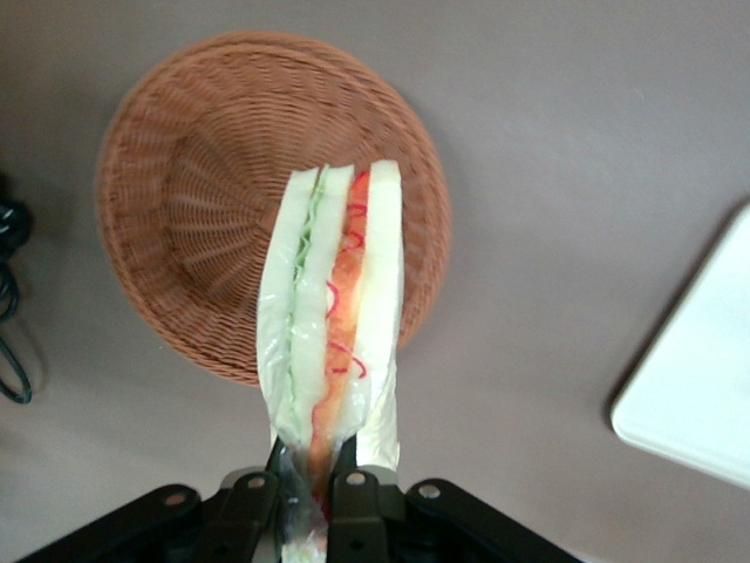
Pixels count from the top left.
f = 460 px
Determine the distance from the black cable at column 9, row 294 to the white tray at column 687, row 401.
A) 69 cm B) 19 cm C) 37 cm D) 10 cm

A

